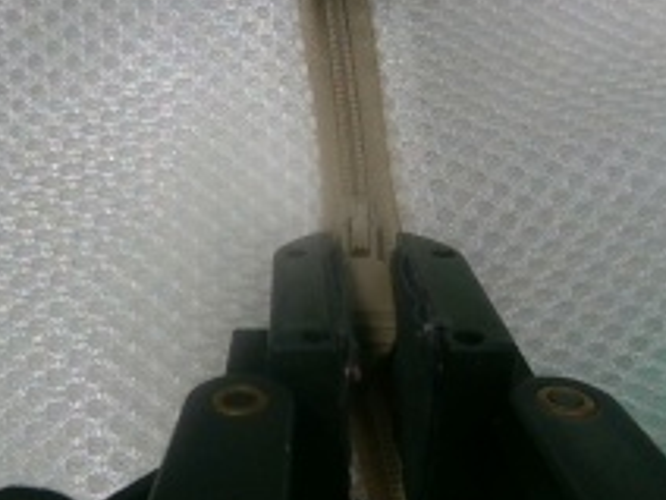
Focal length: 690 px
Q: Could you estimate how far the surface at x=633, y=51 is from the camera?
A: About 132 mm
Q: Please tell me the depth of the bag at x=86, y=171 as seen from the camera.
A: About 121 mm
Q: What is the depth value of the surface at x=10, y=353?
A: About 111 mm
Q: Which of the surface at x=648, y=224 and the surface at x=516, y=479 is at the greater distance from the camera?
A: The surface at x=648, y=224
Q: Is the camera more than 81 mm away from the surface at x=447, y=155? True or false?
A: True
